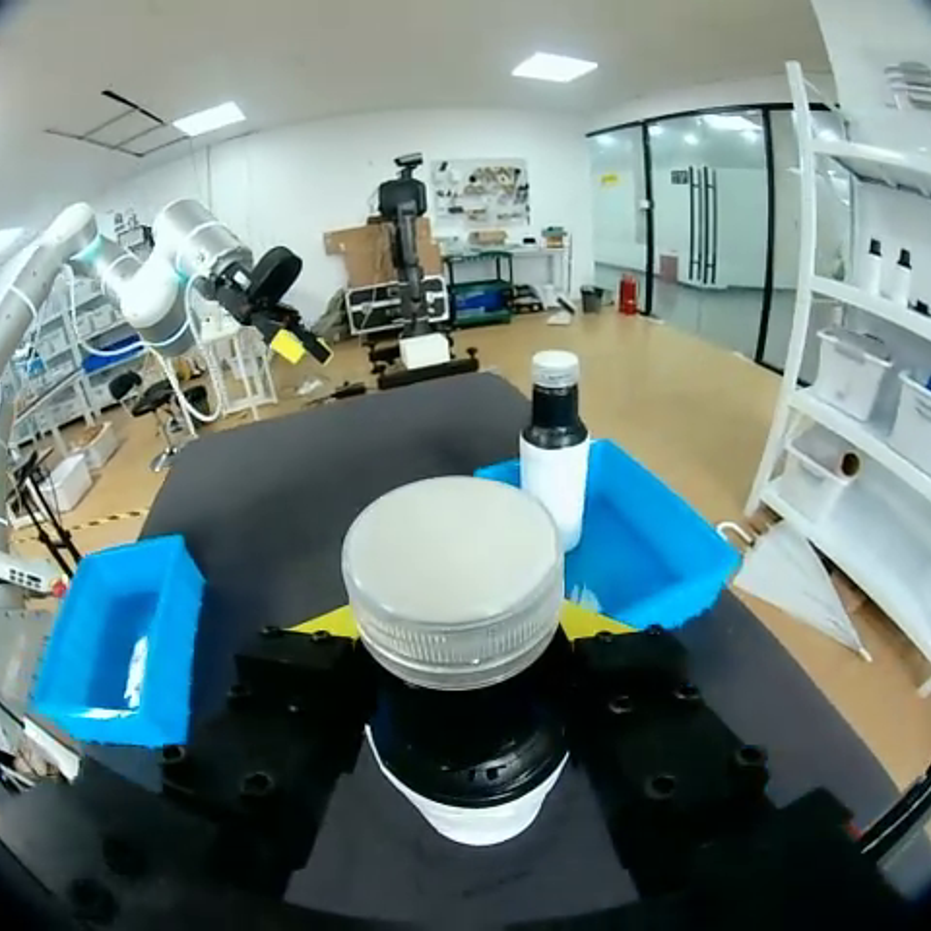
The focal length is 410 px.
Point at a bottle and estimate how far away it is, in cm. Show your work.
Location: (553, 437)
Edge pixels: (520, 451), (588, 451)
Size in pixels = 588 − 520 = 68 px
Physical size ≈ 5.9 cm
Distance from the camera = focal length × physical size / size in pixels = 410 × 5.9 / 68 = 35.6 cm
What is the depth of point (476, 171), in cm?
368.4
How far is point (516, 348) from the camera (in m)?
3.367
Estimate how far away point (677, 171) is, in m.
2.950
